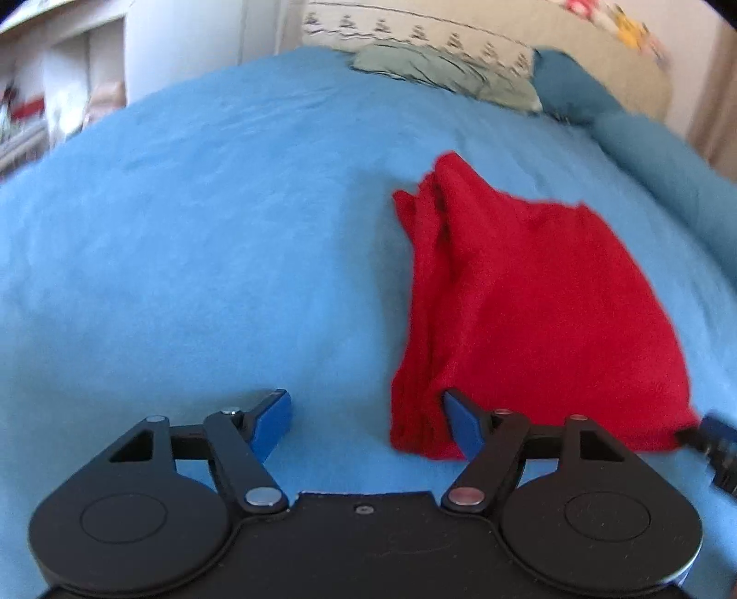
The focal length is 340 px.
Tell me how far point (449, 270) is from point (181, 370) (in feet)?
0.497

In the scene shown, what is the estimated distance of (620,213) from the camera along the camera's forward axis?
0.430 metres

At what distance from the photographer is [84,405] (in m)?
0.117

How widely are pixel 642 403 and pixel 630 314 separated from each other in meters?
0.072

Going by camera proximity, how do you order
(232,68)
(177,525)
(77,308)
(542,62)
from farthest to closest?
(542,62) → (232,68) → (77,308) → (177,525)

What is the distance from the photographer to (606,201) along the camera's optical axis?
452mm

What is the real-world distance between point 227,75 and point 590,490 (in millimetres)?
855

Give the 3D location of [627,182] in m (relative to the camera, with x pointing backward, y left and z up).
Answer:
(-0.610, -0.657, 0.344)

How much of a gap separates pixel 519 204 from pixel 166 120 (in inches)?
17.53

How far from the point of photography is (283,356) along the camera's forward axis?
15.9 centimetres

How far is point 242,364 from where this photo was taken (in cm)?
15.2

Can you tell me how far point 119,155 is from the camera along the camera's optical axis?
0.895 feet

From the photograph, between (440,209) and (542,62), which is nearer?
(440,209)

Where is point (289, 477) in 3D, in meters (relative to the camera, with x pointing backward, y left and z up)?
(-0.123, 0.029, -0.062)

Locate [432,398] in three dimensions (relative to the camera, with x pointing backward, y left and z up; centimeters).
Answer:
(-14.2, -3.0, -3.4)

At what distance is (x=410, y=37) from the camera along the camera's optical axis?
109.3 cm

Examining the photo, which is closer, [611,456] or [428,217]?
[611,456]

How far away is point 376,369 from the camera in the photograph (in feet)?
0.540

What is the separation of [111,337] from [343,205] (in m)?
0.194

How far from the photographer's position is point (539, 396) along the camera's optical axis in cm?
14.8

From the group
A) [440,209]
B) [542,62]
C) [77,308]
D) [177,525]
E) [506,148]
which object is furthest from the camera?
[542,62]

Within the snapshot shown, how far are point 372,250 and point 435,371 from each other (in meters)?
0.106

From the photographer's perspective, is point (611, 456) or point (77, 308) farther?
point (77, 308)
